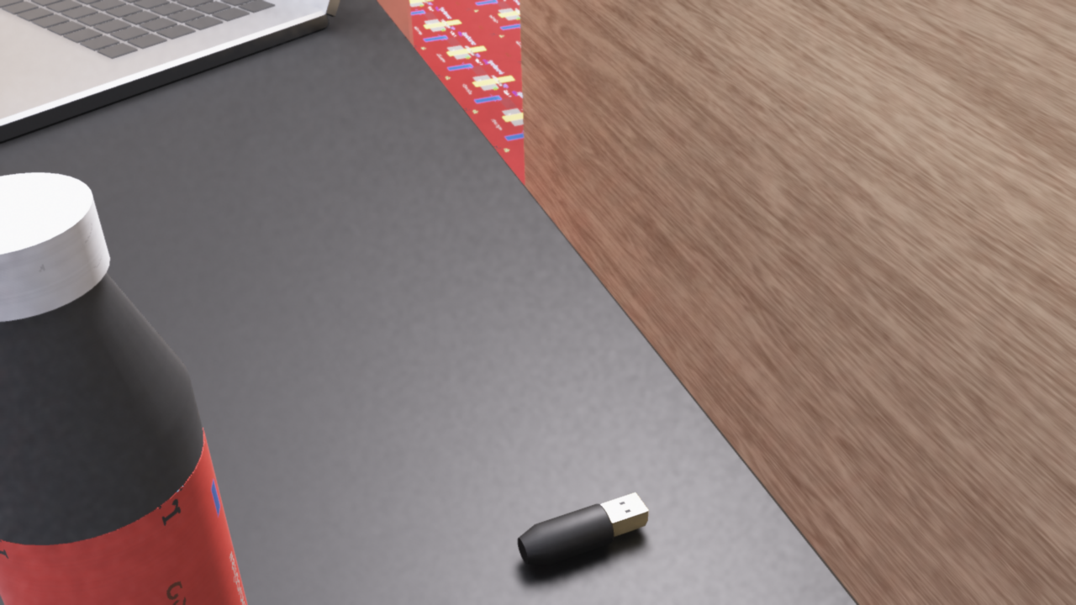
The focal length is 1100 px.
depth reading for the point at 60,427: 20cm
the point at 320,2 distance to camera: 67cm
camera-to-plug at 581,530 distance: 31cm
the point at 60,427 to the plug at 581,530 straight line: 15cm
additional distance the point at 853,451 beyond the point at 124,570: 52cm
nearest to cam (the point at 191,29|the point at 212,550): the point at 212,550
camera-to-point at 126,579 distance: 22cm
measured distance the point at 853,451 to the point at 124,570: 60cm
